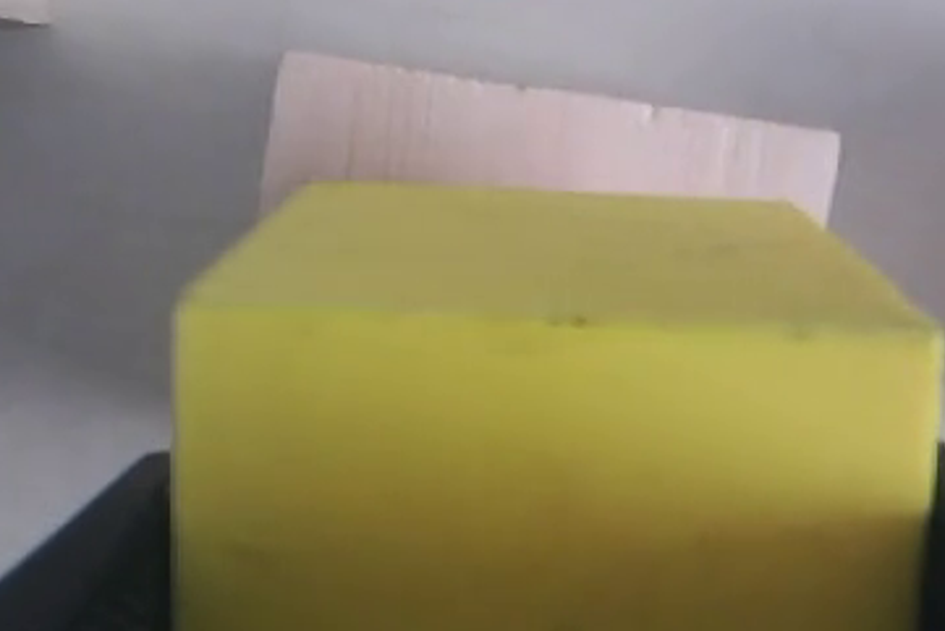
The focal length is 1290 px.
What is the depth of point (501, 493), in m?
0.094
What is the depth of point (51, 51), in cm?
26.5
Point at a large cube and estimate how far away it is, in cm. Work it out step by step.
Location: (540, 142)
Edge pixels: (269, 131), (839, 142)
Apparent size = sqrt((839 - 269)**2 + (142 - 131)**2) = 570 px
Actual size ~ 7.9 cm
Distance from the camera = focal length * actual size / apparent size = 1290 * 7.9 / 570 = 17.9 cm
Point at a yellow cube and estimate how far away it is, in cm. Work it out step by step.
Location: (553, 498)
Edge pixels: (174, 521), (925, 521)
Apparent size = 925 - 174 = 751 px
Actual size ~ 5.5 cm
Distance from the camera = focal length * actual size / apparent size = 1290 * 5.5 / 751 = 9.4 cm
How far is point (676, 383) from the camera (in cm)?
9.3
